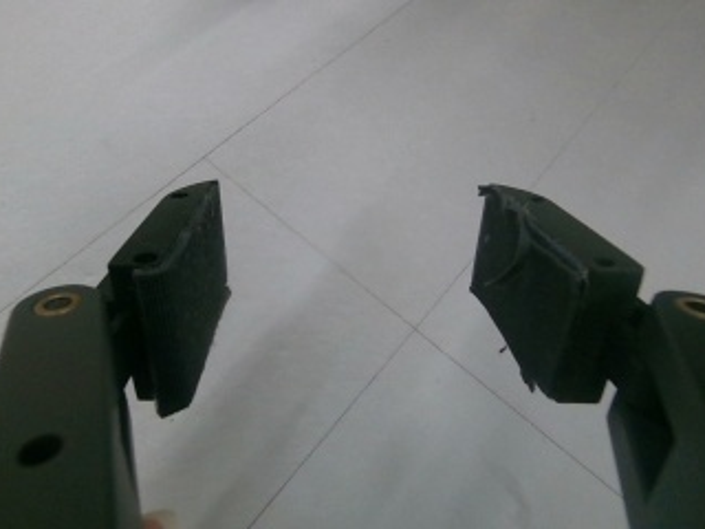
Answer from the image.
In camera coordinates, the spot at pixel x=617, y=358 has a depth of 0.08 m.
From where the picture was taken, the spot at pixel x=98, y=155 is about 0.16 m away.
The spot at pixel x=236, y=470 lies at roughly 0.12 m from the camera.
